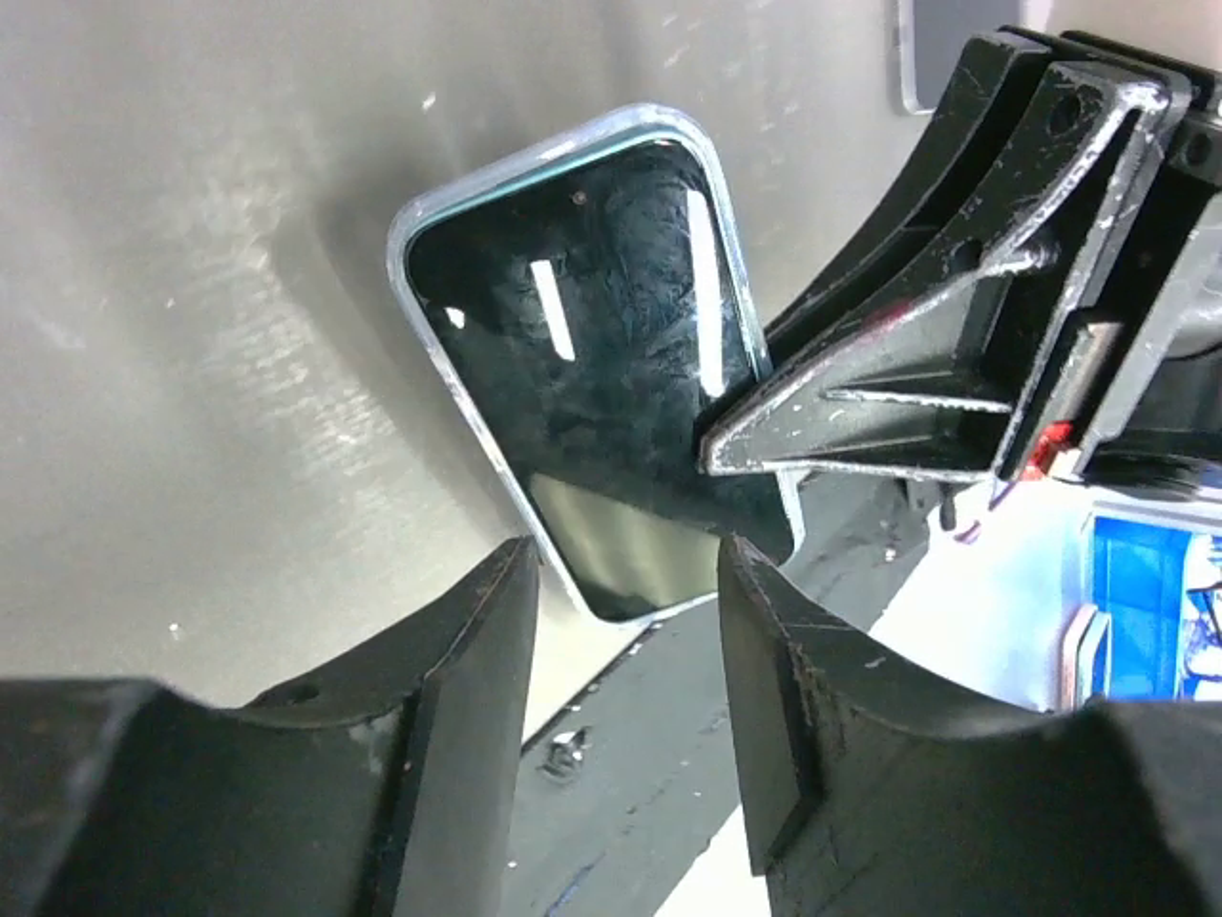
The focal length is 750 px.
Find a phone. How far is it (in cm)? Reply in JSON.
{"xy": [569, 281], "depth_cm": 16.8}
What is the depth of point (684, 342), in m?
0.18
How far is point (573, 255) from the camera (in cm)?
16.5
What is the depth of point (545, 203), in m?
0.16
